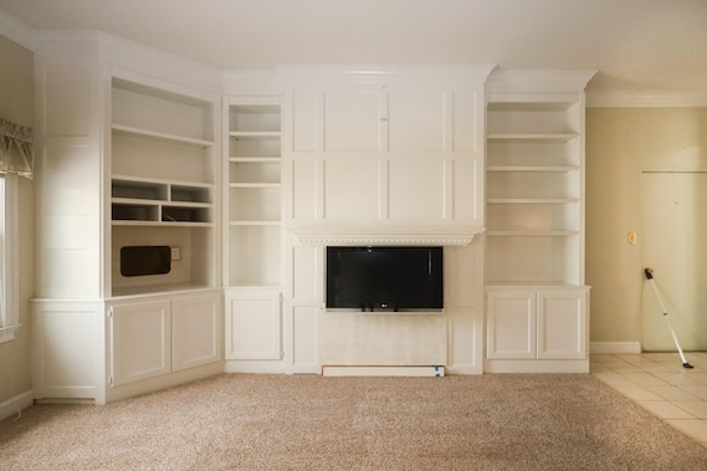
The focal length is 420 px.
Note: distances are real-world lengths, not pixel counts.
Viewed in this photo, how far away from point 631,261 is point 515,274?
1.41 metres

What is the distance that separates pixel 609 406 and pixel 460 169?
2304 millimetres

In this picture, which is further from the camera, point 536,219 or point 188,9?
point 536,219

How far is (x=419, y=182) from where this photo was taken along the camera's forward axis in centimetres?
391

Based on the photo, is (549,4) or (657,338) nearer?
(549,4)

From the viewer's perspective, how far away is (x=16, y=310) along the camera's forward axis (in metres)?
3.15

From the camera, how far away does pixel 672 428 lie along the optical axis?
2.76m

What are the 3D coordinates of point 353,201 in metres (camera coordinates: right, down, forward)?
(0.00, -0.31, 3.93)

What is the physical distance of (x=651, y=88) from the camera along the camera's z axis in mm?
4398

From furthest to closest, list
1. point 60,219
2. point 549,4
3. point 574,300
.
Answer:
point 574,300 > point 60,219 > point 549,4

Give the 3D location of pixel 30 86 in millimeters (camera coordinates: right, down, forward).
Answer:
(-2508, -1156, 3324)

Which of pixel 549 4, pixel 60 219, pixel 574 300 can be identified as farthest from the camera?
pixel 574 300

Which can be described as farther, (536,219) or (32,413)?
(536,219)

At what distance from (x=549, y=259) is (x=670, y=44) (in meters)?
2.13

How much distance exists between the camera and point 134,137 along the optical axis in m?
3.83

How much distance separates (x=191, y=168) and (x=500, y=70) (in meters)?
3.12

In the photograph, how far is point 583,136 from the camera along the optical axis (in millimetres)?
4011

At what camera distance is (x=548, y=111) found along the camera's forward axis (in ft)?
14.4

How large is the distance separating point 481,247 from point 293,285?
1.82m

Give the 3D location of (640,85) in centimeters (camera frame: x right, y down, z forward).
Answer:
(299, -156, 429)

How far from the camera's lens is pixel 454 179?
3911 millimetres

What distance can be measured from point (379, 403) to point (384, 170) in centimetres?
204

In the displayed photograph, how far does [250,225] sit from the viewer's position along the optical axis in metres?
4.36
